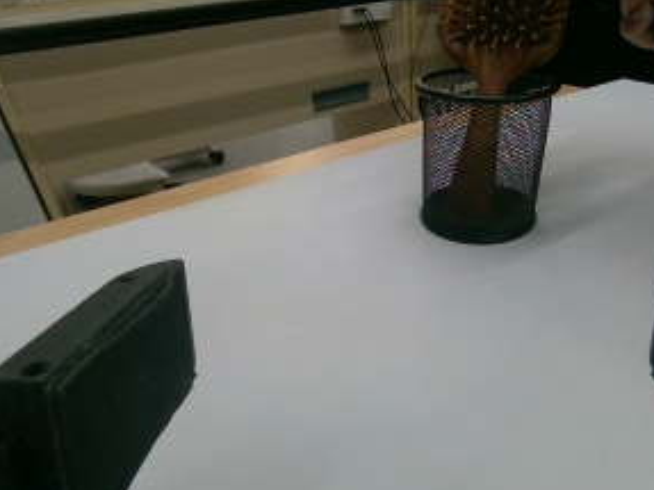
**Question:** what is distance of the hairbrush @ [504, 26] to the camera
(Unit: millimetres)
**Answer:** It's about 303 mm away.

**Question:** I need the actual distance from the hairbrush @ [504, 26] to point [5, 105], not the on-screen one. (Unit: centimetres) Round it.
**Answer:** 125 cm or so.

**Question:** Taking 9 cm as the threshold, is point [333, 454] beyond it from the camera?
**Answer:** yes

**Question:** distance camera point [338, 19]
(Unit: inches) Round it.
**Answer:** Point [338, 19] sits about 58 in away.

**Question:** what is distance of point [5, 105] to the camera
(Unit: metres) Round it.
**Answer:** It's 1.20 m away.

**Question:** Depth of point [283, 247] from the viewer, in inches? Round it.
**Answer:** 14 in from the camera.

